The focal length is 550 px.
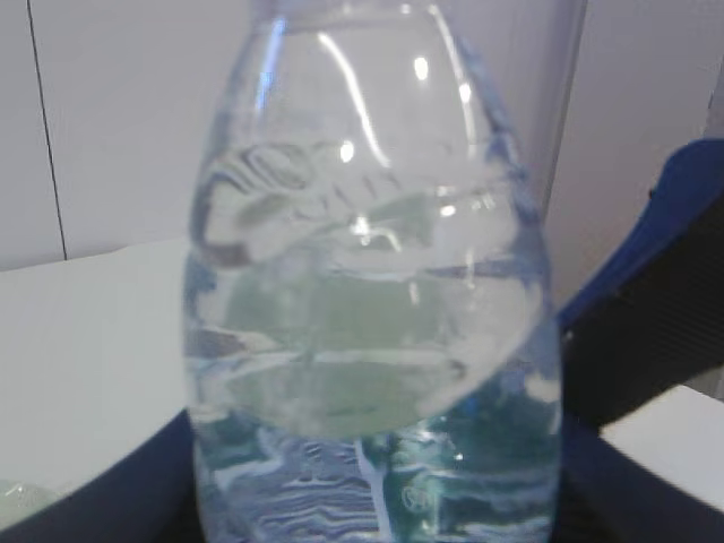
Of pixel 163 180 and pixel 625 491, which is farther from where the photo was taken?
pixel 163 180

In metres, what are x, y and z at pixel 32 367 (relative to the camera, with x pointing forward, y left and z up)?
(0.676, 0.397, -0.138)

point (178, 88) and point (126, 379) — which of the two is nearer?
point (126, 379)

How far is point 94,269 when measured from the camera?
0.964 metres

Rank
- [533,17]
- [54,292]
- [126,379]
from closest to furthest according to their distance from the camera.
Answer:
[126,379] → [54,292] → [533,17]

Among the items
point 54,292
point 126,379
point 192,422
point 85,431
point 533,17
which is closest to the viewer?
point 192,422

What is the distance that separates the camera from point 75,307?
0.828 meters

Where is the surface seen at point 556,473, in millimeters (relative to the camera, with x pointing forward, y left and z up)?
(78, -27, -31)

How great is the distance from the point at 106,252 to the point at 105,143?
20.5 cm

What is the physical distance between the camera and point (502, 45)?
58.73 inches

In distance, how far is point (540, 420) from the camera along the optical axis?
0.091 meters

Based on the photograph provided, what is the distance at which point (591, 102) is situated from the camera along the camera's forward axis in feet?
5.768

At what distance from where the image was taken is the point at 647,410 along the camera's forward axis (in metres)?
0.648

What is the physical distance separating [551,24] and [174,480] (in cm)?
173.2

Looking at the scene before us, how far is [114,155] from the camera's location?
1.012 metres

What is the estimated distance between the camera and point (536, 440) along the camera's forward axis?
87 millimetres

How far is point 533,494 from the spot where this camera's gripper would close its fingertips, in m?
0.041

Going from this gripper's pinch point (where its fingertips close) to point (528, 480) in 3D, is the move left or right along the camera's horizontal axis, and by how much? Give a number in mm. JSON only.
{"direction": "right", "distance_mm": 24}

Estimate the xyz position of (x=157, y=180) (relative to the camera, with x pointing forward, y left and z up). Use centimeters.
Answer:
(107.5, 39.3, 13.9)

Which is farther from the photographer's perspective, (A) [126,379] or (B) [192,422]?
(A) [126,379]

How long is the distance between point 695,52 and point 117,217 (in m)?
1.568

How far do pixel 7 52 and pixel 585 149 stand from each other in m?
1.582

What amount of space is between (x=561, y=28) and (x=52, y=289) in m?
1.461

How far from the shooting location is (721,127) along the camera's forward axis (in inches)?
62.24

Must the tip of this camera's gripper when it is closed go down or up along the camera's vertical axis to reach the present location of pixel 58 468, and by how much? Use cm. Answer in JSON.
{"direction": "down", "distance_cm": 16.8}

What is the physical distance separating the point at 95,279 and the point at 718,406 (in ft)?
2.978

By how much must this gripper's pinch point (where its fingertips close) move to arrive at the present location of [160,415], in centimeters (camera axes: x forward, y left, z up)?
(47.7, 21.8, -14.2)
